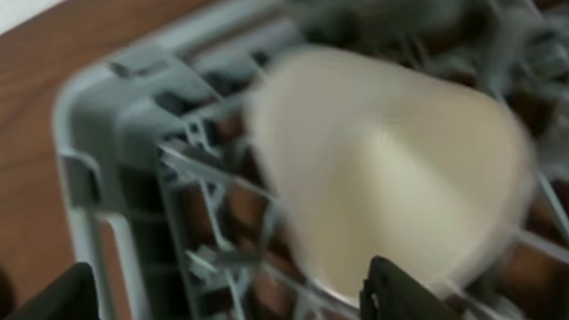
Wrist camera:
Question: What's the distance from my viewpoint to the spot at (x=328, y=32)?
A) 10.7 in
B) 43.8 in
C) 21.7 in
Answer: A) 10.7 in

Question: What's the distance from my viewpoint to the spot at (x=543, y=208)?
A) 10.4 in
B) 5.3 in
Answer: A) 10.4 in

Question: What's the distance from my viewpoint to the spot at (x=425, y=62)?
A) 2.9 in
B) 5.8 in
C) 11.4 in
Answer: C) 11.4 in

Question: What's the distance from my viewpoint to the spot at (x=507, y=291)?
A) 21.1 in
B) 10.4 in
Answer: B) 10.4 in

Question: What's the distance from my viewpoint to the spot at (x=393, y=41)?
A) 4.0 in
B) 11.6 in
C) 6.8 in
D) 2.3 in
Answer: B) 11.6 in

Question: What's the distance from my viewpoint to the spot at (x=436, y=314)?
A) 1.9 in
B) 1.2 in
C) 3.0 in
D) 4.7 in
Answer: C) 3.0 in

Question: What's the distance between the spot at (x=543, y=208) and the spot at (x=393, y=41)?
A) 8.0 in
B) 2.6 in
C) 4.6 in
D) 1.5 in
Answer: C) 4.6 in

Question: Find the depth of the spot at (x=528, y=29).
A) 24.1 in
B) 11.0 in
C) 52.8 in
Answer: B) 11.0 in

